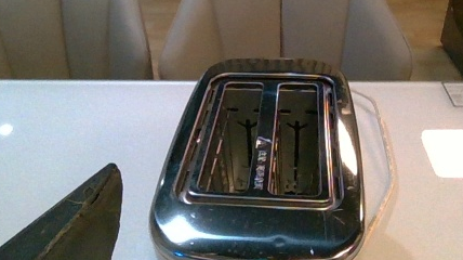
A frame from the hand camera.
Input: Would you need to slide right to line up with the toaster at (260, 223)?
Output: no
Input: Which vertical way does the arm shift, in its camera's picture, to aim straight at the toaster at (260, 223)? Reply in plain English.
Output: Shift down.
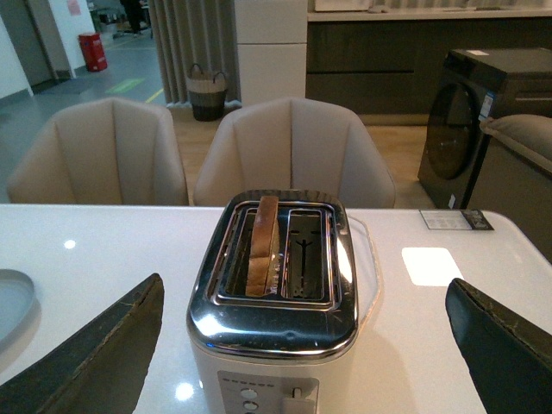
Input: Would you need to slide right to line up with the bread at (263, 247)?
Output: no
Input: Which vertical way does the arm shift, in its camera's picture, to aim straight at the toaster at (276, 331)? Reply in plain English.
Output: Shift down.
